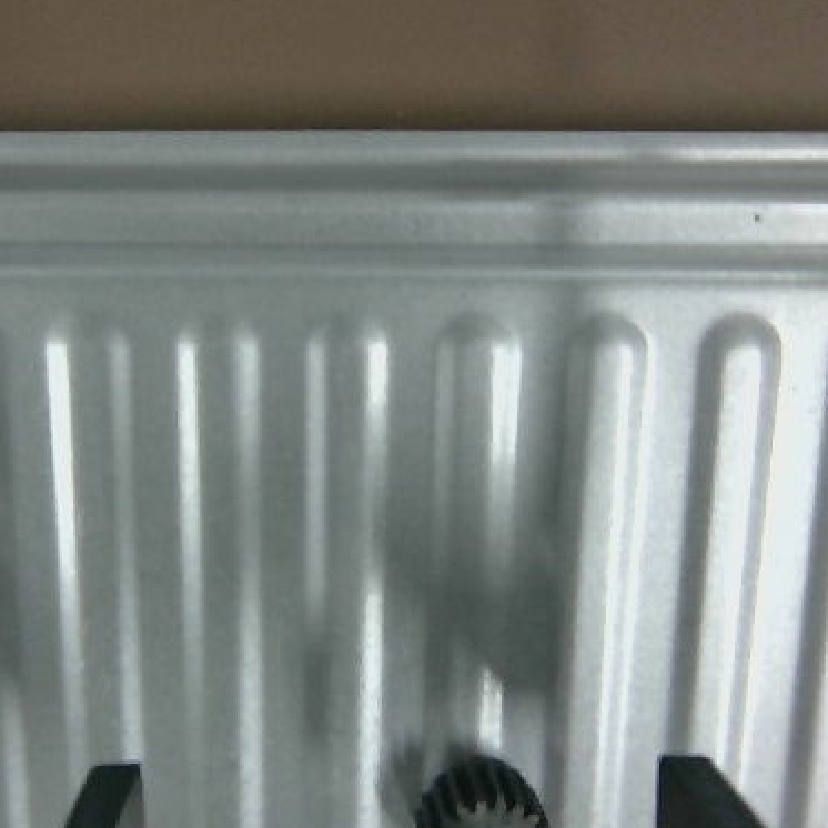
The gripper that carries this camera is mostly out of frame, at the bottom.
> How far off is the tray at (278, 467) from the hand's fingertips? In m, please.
about 0.055 meters
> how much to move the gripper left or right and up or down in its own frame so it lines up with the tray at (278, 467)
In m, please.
left 0.018 meters and up 0.051 meters
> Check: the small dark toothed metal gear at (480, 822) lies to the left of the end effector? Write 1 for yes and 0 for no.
0
